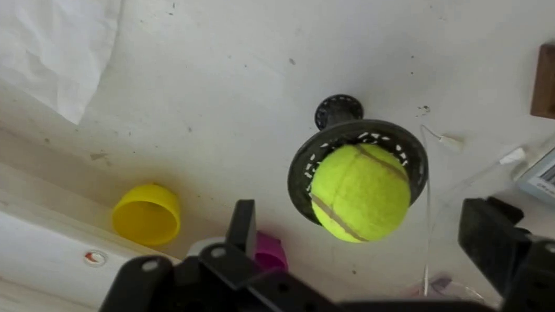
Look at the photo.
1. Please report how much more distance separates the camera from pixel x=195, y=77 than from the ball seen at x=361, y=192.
around 86mm
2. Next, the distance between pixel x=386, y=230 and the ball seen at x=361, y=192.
around 30mm
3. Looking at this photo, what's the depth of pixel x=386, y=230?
around 225mm
